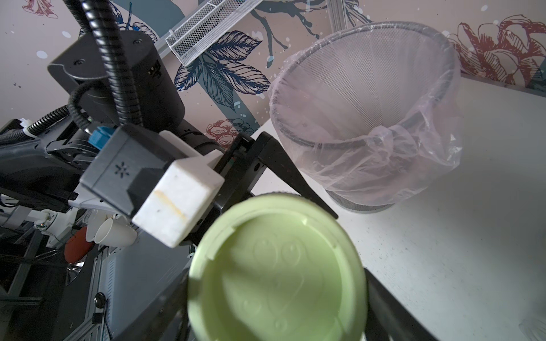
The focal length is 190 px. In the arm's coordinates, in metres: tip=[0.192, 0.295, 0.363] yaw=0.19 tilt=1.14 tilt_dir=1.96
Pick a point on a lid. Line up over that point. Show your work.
Lid: at (277, 277)
Spot straight below the gripper: (275, 277)
Offset right in the image ~ 0.001 m
Offset up in the image ~ 0.001 m
Image right, in the arm's axes = (cos(yaw), sin(yaw)) = (cos(0.19), sin(0.19)) = (0.982, 0.189)
Image up, in the arm's axes = (-sin(yaw), cos(yaw)) = (-0.189, 0.982)
Move = offset right * image right + offset up * image up = 0.001 * (0.982, 0.189) + 0.001 * (-0.189, 0.982) = (0.001, 0.001) m
Target = tip + move = (0.192, 0.295) + (0.001, 0.001) = (0.193, 0.296) m
Distance to move = sqrt(0.001**2 + 0.001**2) = 0.001 m
Lined up already (within 0.02 m)? 0.001 < 0.02, so yes
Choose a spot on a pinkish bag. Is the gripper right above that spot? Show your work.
Pinkish bag: at (367, 112)
Spot straight below the gripper: (275, 277)
Offset right in the image ~ 0.122 m
Offset up in the image ~ 0.334 m
Image right, in the arm's axes = (cos(yaw), sin(yaw)) = (cos(0.19), sin(0.19)) = (0.982, 0.189)
Image up, in the arm's axes = (-sin(yaw), cos(yaw)) = (-0.189, 0.982)
Move = offset right * image right + offset up * image up = 0.122 * (0.982, 0.189) + 0.334 * (-0.189, 0.982) = (0.057, 0.351) m
Target = tip + move = (0.192, 0.295) + (0.057, 0.351) = (0.249, 0.646) m
Distance to move = sqrt(0.057**2 + 0.351**2) = 0.356 m
Lined up (within 0.02 m)? 0.356 >= 0.02, so no
